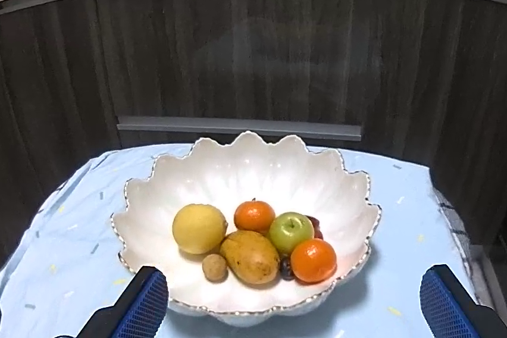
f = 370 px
[request] Asked to hand over the right-hand one of the two as seen in the picture, which would you give, the yellow lemon or the green apple?
[reply] the green apple
[request] If a finger tracing straight across the picture must touch the green apple before the small brown fruit at (214, 267), does it start from the right or left?
[reply] right
